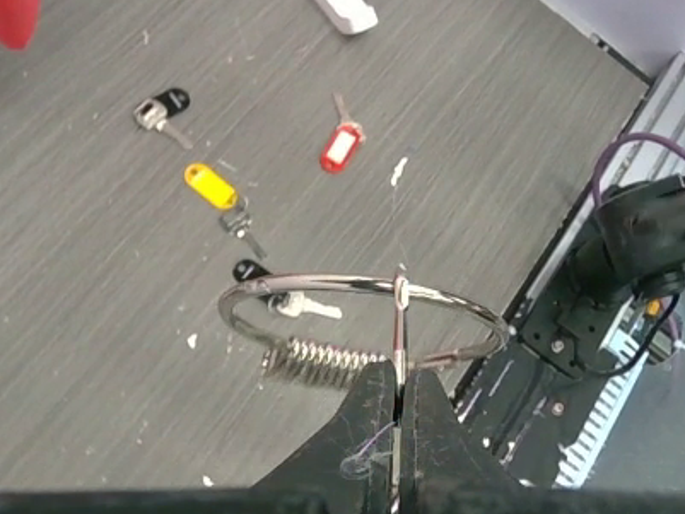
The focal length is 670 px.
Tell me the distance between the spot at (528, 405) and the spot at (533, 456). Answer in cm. I get 4.3 cm.
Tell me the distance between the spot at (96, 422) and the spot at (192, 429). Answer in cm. I get 6.7 cm.
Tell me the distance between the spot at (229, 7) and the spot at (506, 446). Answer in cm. I get 46.2 cm.
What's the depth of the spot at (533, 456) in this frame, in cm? 54.0 cm or so.
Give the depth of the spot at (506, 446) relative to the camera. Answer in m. It's roughly 0.541 m from the lens.
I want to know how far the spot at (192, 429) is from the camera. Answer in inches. That's 19.7 in.
